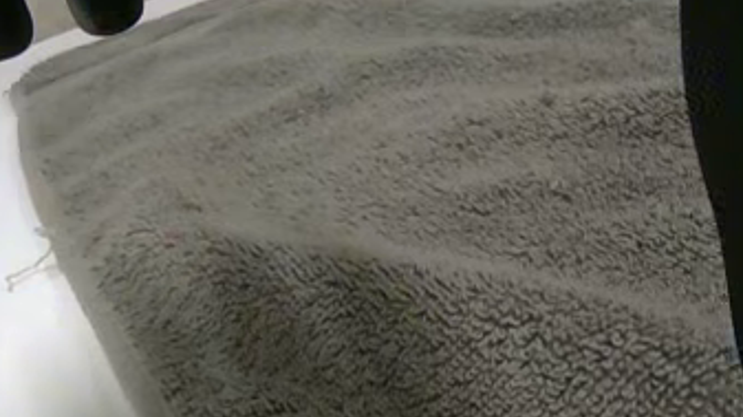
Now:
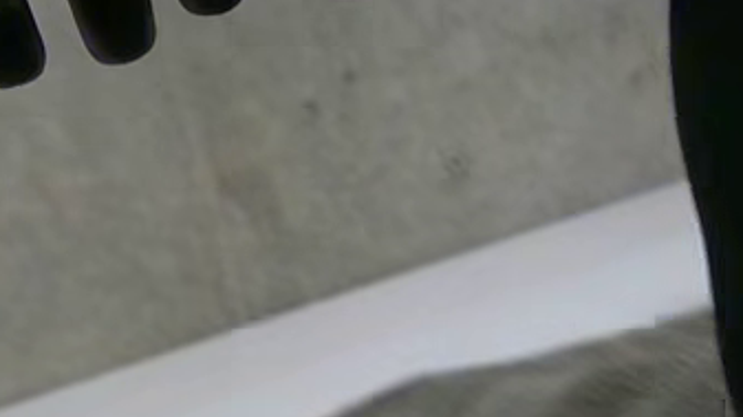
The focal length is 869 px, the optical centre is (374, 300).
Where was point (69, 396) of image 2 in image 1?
[20, 57]
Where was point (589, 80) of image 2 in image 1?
out of view
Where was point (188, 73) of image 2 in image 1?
out of view
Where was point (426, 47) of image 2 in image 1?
out of view
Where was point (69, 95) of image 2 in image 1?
out of view
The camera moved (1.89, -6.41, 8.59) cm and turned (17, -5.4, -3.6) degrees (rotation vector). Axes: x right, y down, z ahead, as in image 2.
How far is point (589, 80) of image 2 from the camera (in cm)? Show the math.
Match in image 1: out of view, so can't triangulate
Depth by eye ≈ 77.4 cm
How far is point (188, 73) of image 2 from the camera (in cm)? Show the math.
Match in image 1: out of view, so can't triangulate
Depth by eye ≈ 64.3 cm
